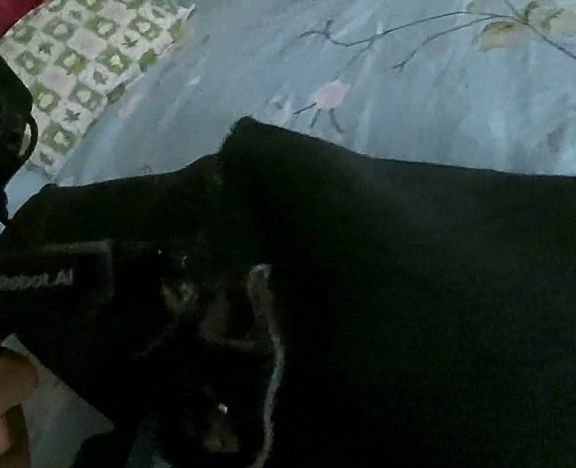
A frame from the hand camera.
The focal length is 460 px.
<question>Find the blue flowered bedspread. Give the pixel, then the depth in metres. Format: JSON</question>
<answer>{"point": [566, 38], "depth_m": 0.190}</answer>
